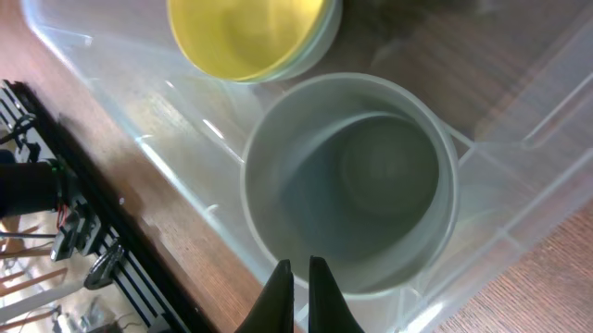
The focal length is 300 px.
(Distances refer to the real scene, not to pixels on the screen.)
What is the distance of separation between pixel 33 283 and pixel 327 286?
2612 mm

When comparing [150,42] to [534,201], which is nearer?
[534,201]

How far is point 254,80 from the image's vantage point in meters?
0.19

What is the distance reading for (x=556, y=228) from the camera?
7.23 inches

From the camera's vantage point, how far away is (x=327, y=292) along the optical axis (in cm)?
7.2

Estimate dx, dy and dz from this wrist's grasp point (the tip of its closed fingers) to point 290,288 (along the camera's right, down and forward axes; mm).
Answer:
(-1, -4, -18)

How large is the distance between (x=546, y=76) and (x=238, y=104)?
0.23 m

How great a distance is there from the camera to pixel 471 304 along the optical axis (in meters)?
0.21

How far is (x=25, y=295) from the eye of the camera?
6.166 ft

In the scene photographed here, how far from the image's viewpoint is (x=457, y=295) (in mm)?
211

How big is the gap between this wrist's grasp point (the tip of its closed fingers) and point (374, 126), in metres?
0.14

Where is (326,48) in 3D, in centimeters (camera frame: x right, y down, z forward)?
(2.5, -8.8, 22.6)

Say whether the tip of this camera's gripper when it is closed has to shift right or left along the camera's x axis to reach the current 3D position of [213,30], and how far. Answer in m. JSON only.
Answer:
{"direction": "left", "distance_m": 0.063}

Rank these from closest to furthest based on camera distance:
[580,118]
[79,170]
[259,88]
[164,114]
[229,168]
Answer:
[580,118] → [259,88] → [229,168] → [164,114] → [79,170]

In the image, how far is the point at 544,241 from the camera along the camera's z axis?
187 mm

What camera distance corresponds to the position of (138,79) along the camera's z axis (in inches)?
13.36

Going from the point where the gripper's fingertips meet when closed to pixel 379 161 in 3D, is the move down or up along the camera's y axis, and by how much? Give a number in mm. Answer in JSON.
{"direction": "up", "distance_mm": 38}

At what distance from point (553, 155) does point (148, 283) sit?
1.236 feet

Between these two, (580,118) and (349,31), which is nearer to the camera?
(580,118)

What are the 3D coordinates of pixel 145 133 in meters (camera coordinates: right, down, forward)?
(-0.169, -0.036, 0.340)

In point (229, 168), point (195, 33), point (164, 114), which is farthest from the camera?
point (164, 114)

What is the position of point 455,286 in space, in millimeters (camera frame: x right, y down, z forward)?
(115, 86, 211)

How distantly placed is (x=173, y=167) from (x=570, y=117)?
0.33 metres

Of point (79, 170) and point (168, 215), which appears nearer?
point (168, 215)

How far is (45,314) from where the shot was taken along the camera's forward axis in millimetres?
2064

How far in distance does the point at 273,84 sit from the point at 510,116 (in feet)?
0.58

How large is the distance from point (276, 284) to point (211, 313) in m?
0.28
